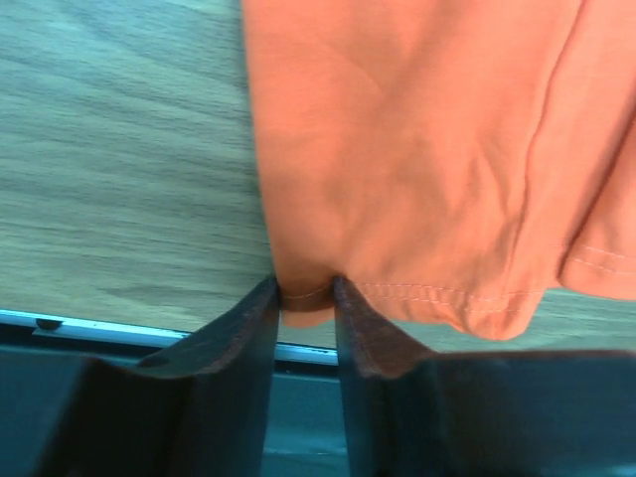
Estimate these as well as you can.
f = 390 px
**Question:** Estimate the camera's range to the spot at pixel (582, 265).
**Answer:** 15.6 centimetres

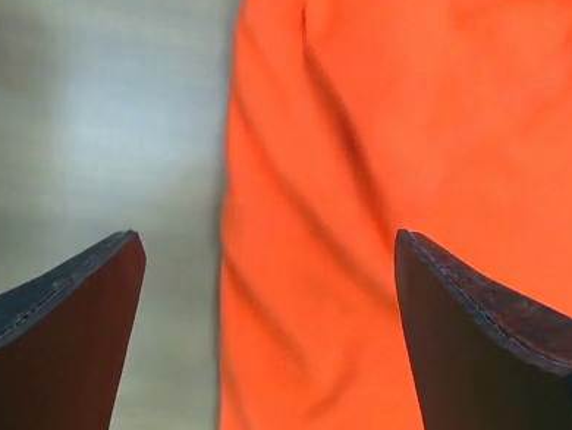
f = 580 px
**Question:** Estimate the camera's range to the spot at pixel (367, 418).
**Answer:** 30.4 centimetres

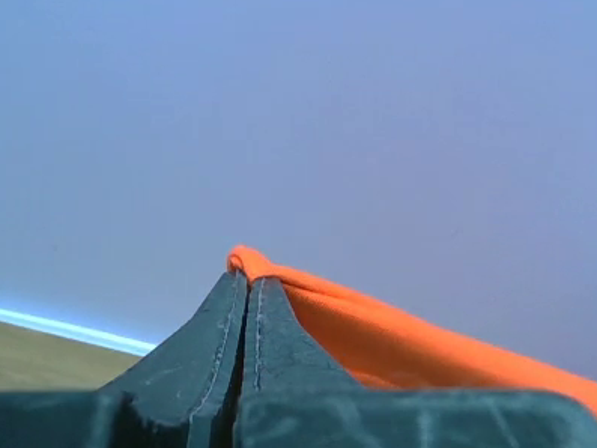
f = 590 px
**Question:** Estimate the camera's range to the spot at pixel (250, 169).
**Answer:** 64.3 centimetres

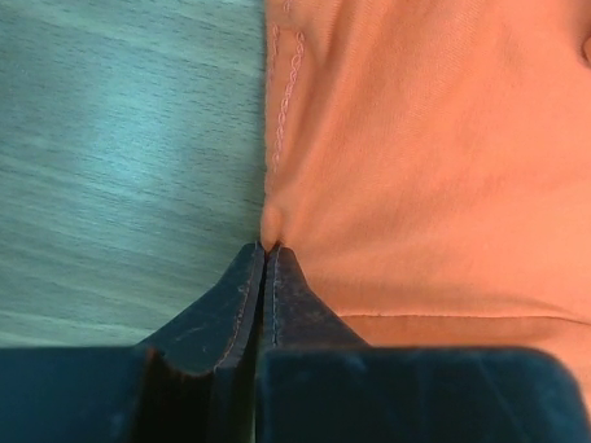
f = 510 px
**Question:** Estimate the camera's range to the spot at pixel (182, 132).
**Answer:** 13.6 centimetres

